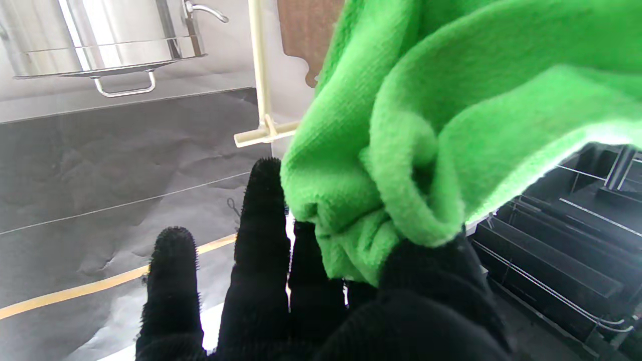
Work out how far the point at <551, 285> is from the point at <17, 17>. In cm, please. 345.5 cm
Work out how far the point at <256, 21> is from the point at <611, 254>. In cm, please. 368.7 cm
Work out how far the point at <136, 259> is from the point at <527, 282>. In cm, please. 321.2 cm
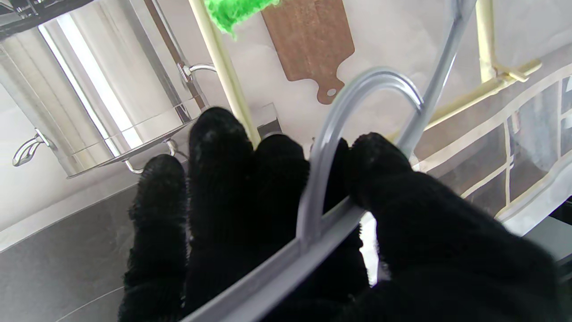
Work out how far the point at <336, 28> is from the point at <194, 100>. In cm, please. 30.5 cm
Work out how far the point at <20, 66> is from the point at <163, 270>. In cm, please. 50.3 cm
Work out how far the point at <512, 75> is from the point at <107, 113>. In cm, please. 57.0 cm
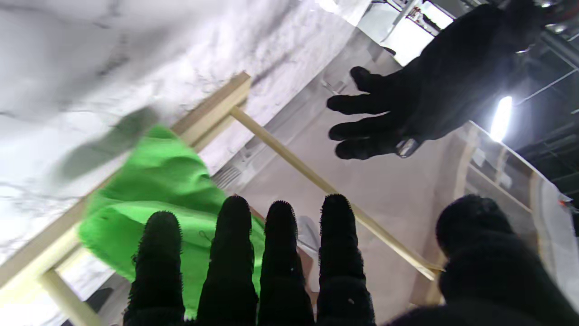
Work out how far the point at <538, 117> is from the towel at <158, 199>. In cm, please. 458.3 cm
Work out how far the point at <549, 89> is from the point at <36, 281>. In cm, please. 495.6 cm
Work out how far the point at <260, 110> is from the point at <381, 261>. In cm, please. 44.7 cm
